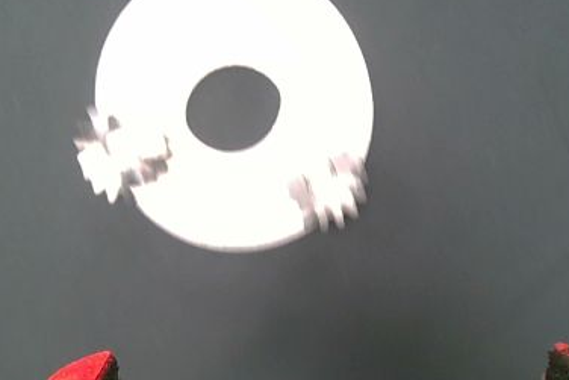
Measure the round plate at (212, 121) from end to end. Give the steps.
True size ≈ 14.2 cm
Endpoints: (136, 198), (331, 3)
Size in the image = √((331 - 136)² + (198 - 3)²) = 276 px
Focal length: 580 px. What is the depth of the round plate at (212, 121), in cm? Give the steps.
Depth = focal length · true size / size in the image = 580 · 14.2 / 276 = 29.8 cm
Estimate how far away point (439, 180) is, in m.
0.308
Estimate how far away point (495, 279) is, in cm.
31.3
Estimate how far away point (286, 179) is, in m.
0.303
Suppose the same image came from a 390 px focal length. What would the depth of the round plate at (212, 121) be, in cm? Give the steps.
Depth = focal length · true size / size in the image = 390 · 14.2 / 276 = 20.1 cm
